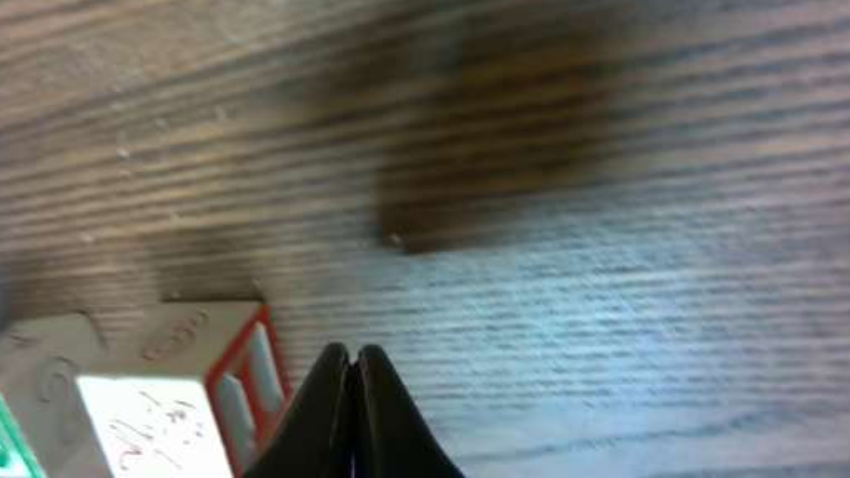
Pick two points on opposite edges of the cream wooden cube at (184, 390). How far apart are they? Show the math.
Actual span ≈ 4.6 cm
Opposite edges: (82, 393), (288, 387)
Apparent span = √((288 - 82)² + (393 - 387)²) = 206 px
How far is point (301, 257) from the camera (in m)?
0.122
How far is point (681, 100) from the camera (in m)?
0.092
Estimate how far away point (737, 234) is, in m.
0.096
